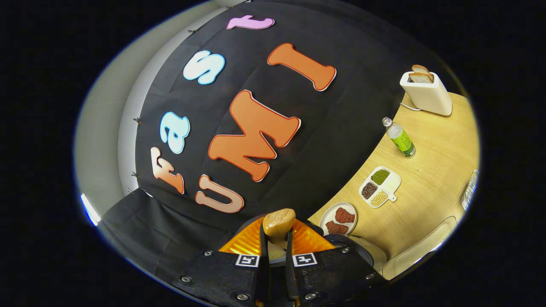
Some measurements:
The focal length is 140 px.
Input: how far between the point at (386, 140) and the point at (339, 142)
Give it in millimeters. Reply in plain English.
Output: Approximately 252 mm.
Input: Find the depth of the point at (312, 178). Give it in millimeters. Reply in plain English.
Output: That's 659 mm.
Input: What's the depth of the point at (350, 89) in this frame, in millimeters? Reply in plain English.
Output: The point at (350, 89) sits about 481 mm away.
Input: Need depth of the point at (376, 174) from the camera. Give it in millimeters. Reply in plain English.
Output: Roughly 462 mm from the viewpoint.
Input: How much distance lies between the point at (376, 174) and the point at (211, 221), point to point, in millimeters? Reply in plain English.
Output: It's about 1112 mm.
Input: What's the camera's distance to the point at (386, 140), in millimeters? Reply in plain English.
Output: Close to 488 mm.
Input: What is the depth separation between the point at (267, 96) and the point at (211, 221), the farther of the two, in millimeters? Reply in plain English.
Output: Just about 335 mm.
